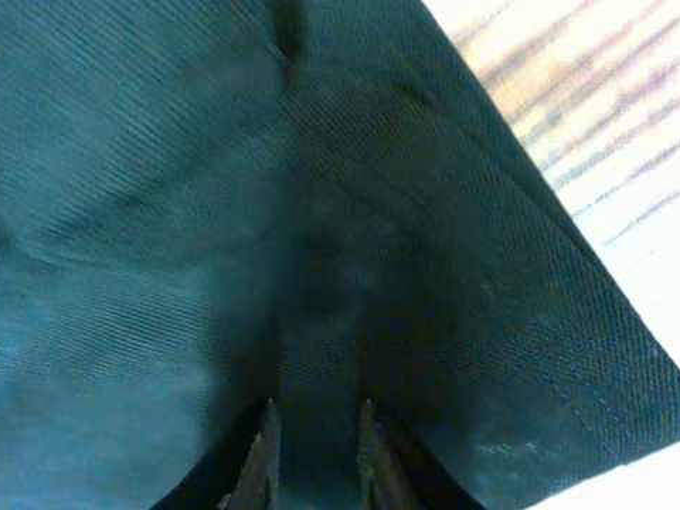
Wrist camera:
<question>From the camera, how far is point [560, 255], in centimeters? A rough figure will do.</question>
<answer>9 cm</answer>
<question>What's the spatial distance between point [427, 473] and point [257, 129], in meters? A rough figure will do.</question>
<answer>0.07 m</answer>
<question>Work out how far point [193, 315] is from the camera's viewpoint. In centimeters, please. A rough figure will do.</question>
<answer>10 cm</answer>
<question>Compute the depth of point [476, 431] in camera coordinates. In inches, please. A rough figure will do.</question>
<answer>4 in</answer>
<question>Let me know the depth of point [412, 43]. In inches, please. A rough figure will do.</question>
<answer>3 in</answer>
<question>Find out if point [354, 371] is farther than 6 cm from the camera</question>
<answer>yes</answer>
